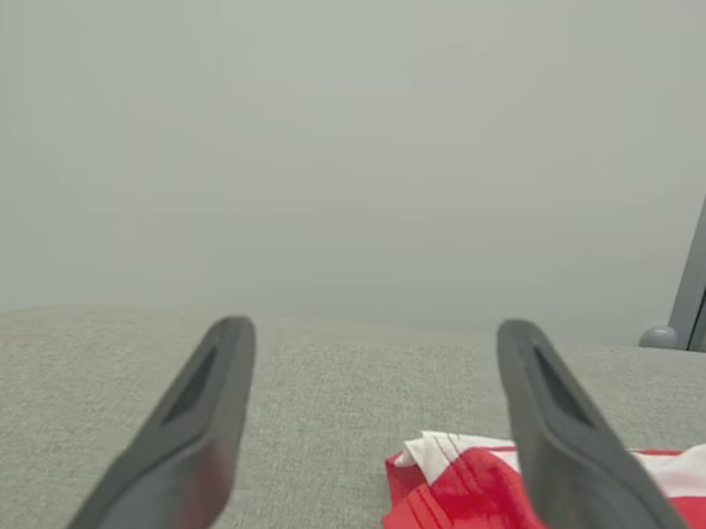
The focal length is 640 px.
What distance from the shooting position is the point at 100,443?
11.98 inches

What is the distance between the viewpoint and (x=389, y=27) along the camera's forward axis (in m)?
0.615

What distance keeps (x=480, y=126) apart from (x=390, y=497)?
453 millimetres

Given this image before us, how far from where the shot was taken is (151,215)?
732 mm

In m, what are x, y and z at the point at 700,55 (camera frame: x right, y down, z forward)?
(0.325, -0.195, 0.577)

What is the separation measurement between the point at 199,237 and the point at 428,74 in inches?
12.18

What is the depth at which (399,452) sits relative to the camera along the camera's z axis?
272mm

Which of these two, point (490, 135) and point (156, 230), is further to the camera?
point (156, 230)

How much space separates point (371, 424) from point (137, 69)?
0.505m

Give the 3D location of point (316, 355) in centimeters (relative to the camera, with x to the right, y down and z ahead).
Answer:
(-2.1, 5.6, 38.8)

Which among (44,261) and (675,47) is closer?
(675,47)

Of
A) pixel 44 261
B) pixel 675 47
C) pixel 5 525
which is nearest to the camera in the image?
pixel 5 525

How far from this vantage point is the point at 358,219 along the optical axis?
0.695m

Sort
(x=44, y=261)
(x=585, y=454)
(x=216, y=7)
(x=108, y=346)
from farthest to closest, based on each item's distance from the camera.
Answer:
1. (x=44, y=261)
2. (x=216, y=7)
3. (x=108, y=346)
4. (x=585, y=454)

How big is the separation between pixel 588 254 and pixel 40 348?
20.56 inches

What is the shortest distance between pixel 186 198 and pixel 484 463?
22.20 inches

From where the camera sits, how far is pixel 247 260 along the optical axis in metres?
0.735

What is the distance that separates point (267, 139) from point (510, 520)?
1.762 ft

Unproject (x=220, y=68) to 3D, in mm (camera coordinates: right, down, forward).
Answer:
(-130, -195, 656)

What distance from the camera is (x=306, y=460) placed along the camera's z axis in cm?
29.1

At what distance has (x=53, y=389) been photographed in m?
0.350

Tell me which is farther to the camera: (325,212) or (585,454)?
(325,212)

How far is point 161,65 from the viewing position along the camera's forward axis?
665 millimetres
